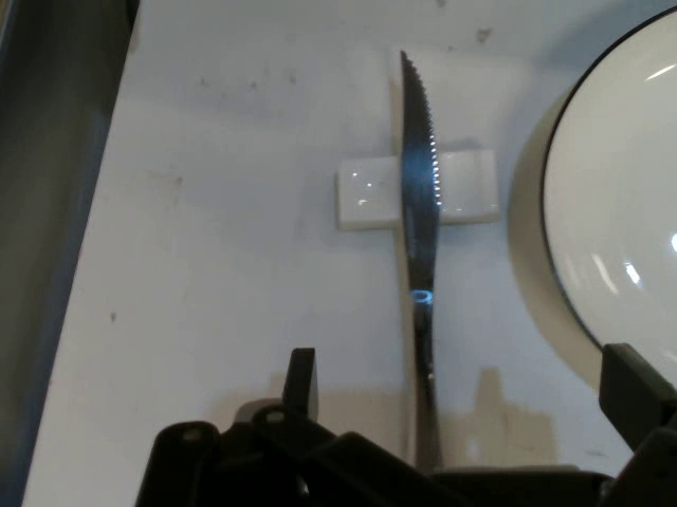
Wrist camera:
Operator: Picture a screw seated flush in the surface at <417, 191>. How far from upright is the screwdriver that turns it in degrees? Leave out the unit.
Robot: 5
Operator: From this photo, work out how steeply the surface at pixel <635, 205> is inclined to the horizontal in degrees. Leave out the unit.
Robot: 12
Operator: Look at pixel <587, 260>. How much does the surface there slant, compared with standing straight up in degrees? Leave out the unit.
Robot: 57
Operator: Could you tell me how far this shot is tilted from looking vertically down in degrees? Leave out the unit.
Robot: 12
